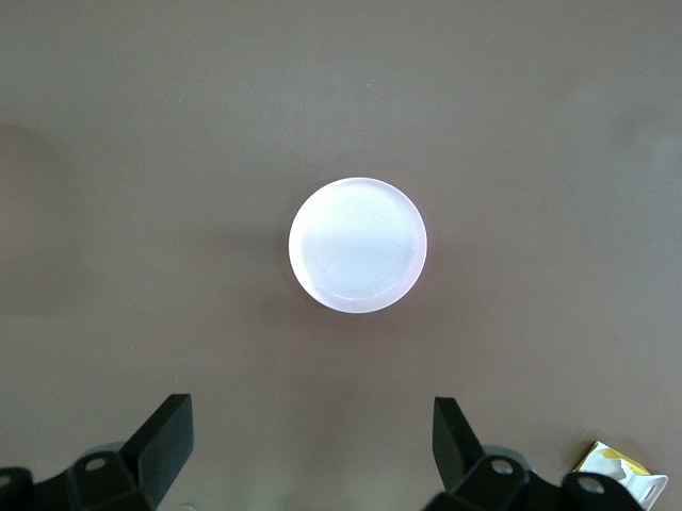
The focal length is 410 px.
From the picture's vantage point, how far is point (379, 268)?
57.4cm

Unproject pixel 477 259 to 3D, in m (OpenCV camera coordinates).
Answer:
(0.188, 0.003, 0.577)

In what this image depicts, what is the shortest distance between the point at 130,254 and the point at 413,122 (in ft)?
1.383

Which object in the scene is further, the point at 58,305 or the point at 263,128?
the point at 58,305

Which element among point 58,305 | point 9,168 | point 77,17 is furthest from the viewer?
point 58,305

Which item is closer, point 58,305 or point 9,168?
point 9,168

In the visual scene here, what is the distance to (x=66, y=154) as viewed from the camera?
0.533m

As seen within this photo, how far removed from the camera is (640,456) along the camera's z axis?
650 mm

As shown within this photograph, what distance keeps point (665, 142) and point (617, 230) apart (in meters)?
0.130

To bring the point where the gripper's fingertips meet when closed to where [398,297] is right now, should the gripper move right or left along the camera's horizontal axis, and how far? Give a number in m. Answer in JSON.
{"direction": "right", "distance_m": 0.086}

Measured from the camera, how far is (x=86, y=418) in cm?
61.1

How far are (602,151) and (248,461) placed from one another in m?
0.680

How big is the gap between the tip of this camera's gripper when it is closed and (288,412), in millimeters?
491

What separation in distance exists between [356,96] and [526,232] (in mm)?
298

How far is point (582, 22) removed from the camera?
517 millimetres

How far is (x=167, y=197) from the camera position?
0.548 metres

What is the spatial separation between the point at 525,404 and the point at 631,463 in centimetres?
19.3

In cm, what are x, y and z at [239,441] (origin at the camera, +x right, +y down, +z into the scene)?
(-15.9, 28.1, 62.5)

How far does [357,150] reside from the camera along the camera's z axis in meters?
0.543

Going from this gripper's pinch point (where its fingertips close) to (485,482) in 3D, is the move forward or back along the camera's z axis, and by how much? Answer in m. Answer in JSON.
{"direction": "back", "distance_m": 0.065}

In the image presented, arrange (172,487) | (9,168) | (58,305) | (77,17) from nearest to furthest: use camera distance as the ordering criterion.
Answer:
(77,17), (9,168), (58,305), (172,487)

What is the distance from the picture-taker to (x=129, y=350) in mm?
591

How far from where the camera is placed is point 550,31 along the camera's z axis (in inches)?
20.41

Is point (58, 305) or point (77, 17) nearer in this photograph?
point (77, 17)

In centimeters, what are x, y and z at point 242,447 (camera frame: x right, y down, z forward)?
(-15.5, 29.2, 62.7)

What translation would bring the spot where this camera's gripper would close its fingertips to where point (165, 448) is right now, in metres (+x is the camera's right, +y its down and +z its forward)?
(-0.045, 0.000, -0.036)

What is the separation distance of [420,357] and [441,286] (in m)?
0.110
